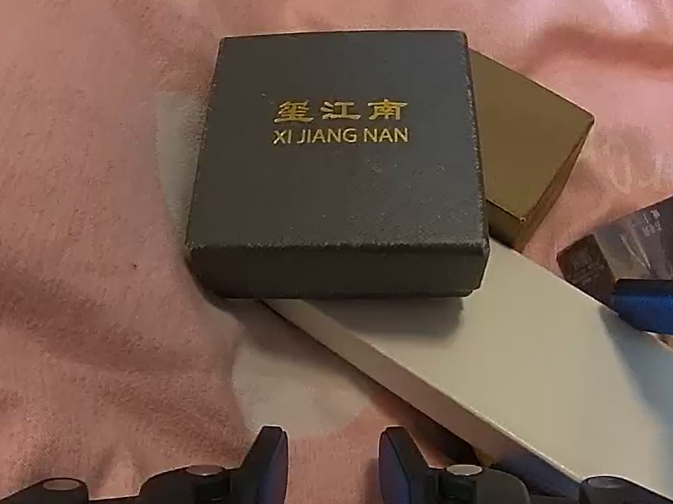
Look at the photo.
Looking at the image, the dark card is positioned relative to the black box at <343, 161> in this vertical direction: down.
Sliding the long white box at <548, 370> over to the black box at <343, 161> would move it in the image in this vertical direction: up.
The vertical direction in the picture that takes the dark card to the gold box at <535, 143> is up.
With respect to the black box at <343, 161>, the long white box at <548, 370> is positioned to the right in the frame.
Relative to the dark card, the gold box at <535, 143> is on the left in the image.
